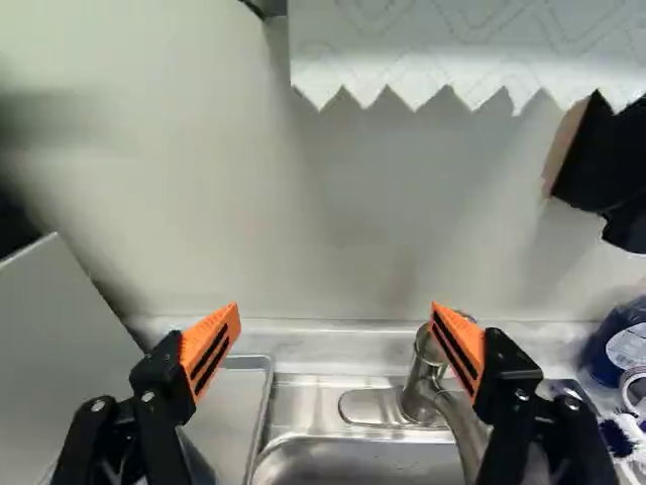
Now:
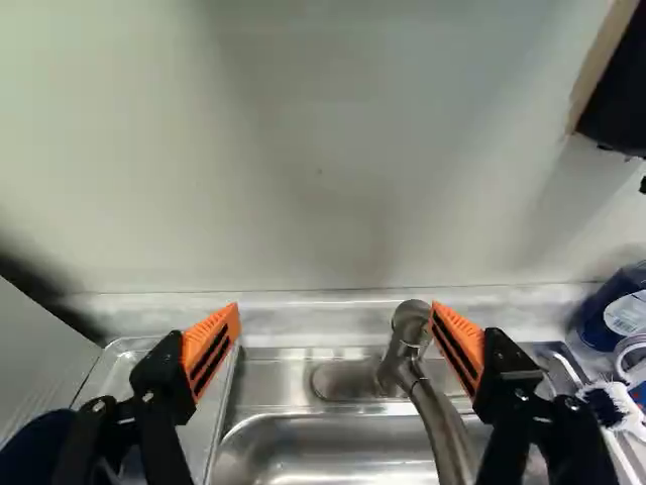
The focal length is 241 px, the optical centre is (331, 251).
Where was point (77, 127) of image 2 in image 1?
[192, 187]
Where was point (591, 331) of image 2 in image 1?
[599, 369]
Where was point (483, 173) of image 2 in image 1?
[484, 226]
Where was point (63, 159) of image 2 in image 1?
[174, 207]
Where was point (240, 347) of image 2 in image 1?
[274, 372]
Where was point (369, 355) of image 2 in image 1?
[394, 384]
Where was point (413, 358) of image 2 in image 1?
[433, 377]
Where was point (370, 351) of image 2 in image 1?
[395, 380]
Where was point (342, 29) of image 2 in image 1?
[383, 136]
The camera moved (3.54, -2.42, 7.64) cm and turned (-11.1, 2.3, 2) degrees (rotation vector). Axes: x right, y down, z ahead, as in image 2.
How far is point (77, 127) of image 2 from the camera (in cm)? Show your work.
Match in image 1: (192, 187)
Lens distortion: too large to triangulate
Depth ≈ 22.1 cm
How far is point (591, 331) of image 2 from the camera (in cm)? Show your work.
Match in image 1: (599, 369)
Lens distortion: too large to triangulate
Depth ≈ 37.8 cm
